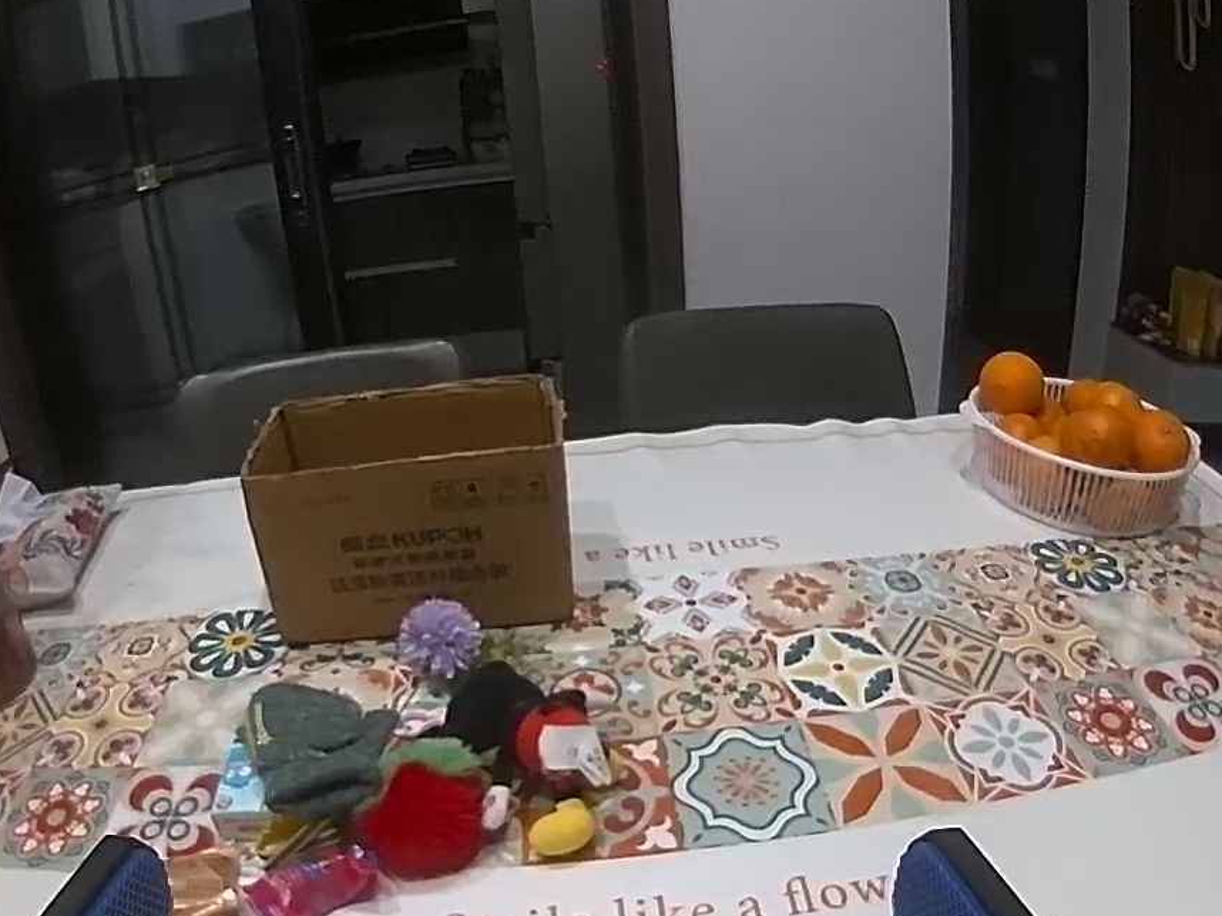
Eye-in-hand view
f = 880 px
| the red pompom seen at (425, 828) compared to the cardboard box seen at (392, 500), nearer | The red pompom. |
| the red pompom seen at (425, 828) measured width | 7 centimetres. |
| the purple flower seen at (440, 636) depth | 59 centimetres. |
